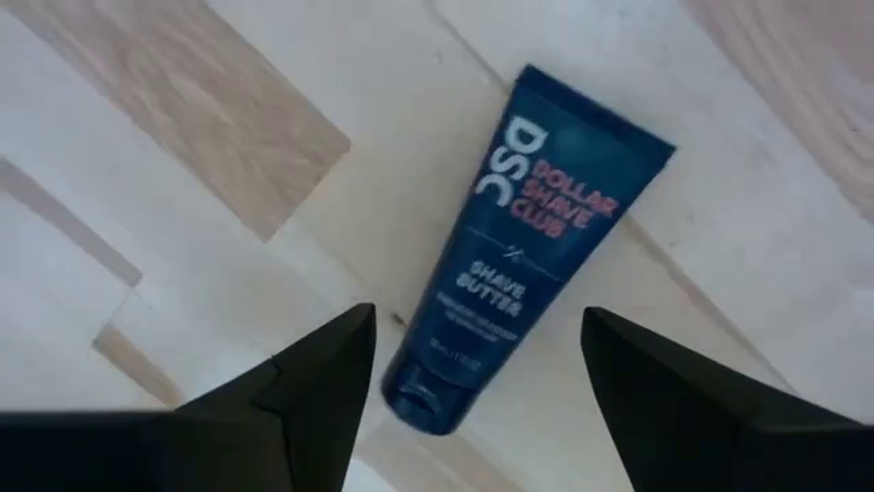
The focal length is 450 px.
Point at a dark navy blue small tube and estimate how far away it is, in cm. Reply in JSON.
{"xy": [571, 163], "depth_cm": 11.9}
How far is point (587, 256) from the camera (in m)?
0.123
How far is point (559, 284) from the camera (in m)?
0.123
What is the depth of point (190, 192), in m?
0.147
